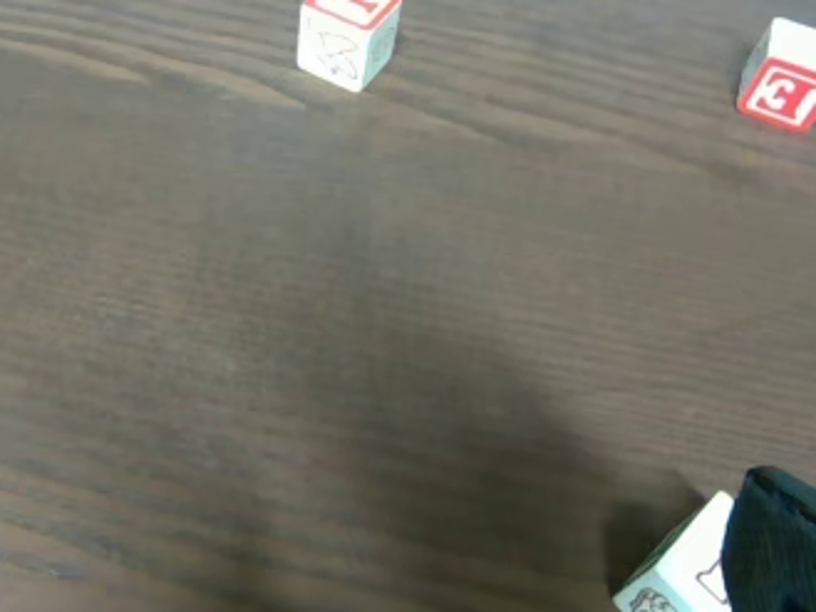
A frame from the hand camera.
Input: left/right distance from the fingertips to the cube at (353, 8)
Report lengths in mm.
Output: 1 millimetre right
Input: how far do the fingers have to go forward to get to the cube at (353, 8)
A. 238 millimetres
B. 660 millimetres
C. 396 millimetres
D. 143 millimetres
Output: A. 238 millimetres
